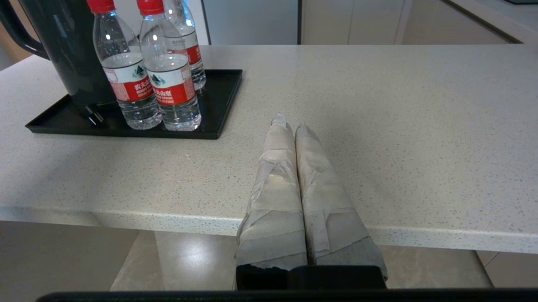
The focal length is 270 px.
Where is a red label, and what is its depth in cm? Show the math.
Position in the image: (174, 95)
Edges: (156, 97), (193, 88)
Size in pixels = sqrt((193 - 156)**2 + (97 - 88)**2) = 38 px
True size ~ 6.0 cm
Depth = focal length * true size / size in pixels = 270 * 6.0 / 38 = 42.6 cm
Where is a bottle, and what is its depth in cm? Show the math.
Position in the image: (163, 48)
Edges: (146, 69), (188, 59)
Size in pixels = sqrt((188 - 146)**2 + (69 - 59)**2) = 43 px
True size ~ 6.2 cm
Depth = focal length * true size / size in pixels = 270 * 6.2 / 43 = 38.9 cm
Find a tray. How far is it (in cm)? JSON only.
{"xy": [60, 121], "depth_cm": 50.8}
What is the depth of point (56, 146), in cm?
45.0
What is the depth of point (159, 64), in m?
0.391
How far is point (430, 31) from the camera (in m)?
1.292
